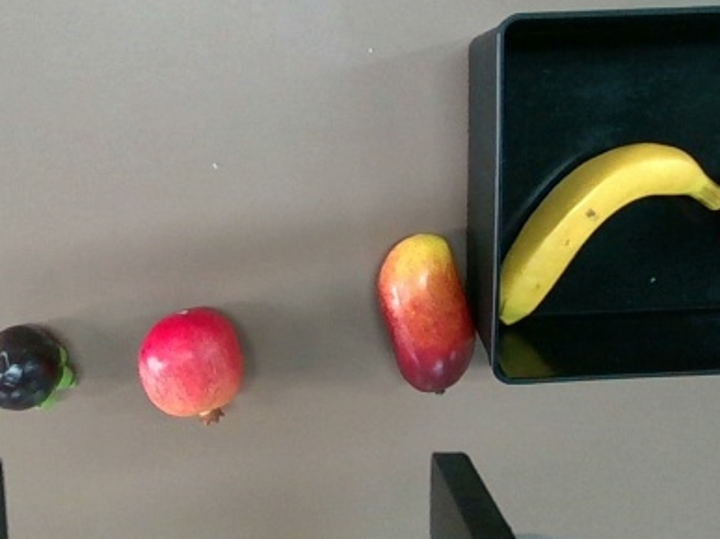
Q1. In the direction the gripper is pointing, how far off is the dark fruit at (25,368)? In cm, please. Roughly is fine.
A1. That'd be 36 centimetres.

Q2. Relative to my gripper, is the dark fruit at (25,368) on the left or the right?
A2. Left.

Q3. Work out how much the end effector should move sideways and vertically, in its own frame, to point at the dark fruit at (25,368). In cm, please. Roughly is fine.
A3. Go 17 centimetres left and 9 centimetres down.

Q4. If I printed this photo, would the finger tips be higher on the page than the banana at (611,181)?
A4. No.

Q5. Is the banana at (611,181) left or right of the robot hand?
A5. Right!

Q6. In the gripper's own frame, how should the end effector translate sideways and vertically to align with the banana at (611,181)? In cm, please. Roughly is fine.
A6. Move 26 centimetres right and 4 centimetres up.

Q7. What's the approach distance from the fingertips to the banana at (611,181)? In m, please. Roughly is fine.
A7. Roughly 0.36 metres ahead of the tips.

